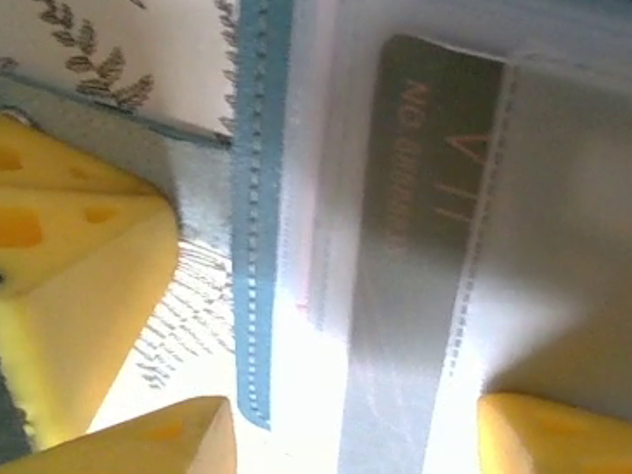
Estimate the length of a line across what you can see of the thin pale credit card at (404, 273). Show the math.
Physical size ≈ 1.5 cm
Opposite edges: (358, 265), (458, 284)
Size in the image = √((458 - 358)² + (284 - 265)²) = 102 px
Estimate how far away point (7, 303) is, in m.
0.08
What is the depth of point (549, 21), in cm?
6.7
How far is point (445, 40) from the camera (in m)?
0.07
